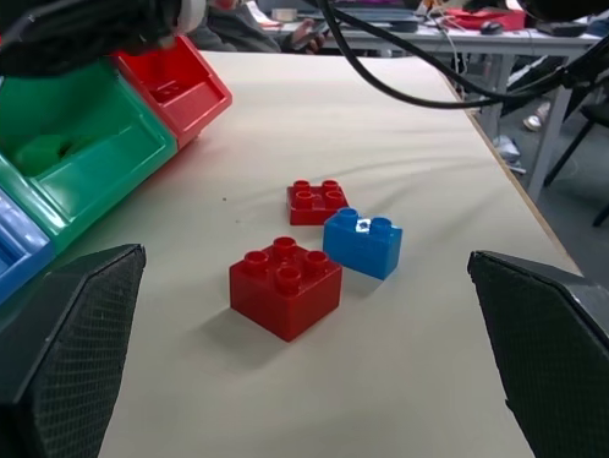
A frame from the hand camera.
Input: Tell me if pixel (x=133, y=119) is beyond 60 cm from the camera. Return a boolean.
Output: false
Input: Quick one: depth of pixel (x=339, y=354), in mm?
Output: approximately 177 mm
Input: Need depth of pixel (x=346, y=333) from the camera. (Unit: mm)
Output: approximately 188 mm
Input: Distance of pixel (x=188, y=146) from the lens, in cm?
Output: approximately 37.4 cm
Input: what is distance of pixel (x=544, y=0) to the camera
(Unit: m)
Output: approximately 0.257 m
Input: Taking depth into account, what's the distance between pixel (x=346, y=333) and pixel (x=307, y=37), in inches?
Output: approximately 52.2 in
